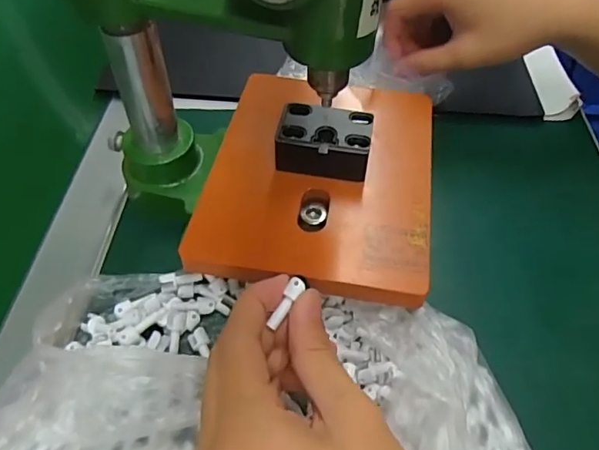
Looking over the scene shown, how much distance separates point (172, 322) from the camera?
0.280 m

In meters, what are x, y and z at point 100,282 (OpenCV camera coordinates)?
(-0.109, 0.030, 0.286)

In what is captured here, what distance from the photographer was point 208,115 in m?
0.407

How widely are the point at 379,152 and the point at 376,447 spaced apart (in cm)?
18.1

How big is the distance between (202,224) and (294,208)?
2.08 inches

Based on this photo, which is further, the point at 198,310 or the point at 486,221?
the point at 486,221

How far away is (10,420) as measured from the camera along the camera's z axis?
248 millimetres

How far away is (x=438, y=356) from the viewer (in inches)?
9.99

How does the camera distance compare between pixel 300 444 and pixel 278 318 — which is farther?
pixel 278 318

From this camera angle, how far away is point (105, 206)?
364 millimetres

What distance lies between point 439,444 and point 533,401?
8.7cm

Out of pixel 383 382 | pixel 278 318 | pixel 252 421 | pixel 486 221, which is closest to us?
pixel 252 421

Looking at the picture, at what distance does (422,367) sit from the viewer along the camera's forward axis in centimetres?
24.8

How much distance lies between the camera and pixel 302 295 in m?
0.223

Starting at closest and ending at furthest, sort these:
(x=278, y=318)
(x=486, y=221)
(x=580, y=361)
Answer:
(x=278, y=318) → (x=580, y=361) → (x=486, y=221)

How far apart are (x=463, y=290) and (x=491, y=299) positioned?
1.8 cm

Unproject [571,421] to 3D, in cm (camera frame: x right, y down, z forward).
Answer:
(14.8, 10.5, 28.0)

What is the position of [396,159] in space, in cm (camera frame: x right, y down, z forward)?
(6.1, -4.2, 31.3)

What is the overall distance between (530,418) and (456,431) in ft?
0.250

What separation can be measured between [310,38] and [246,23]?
3.1 centimetres

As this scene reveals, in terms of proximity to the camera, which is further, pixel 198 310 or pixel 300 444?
pixel 198 310

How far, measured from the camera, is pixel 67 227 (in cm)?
34.2

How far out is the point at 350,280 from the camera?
263 mm
